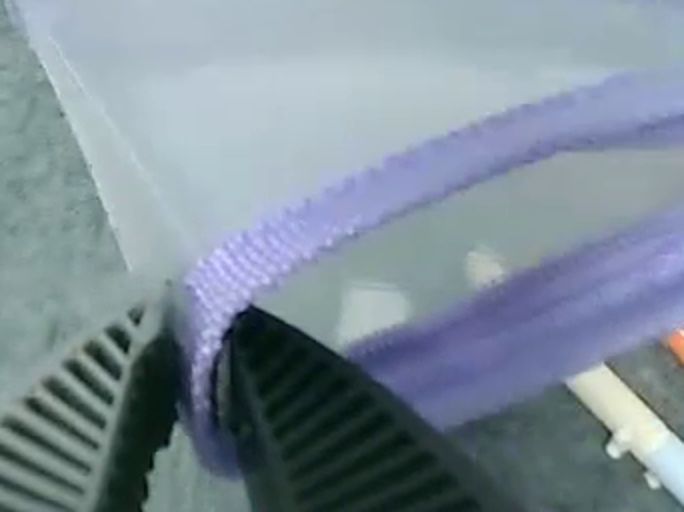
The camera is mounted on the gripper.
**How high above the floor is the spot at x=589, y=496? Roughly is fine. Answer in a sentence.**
Relative to the floor, the height of the spot at x=589, y=496 is 0.00 meters.

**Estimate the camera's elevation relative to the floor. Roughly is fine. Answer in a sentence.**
The camera is 0.26 meters above the floor.

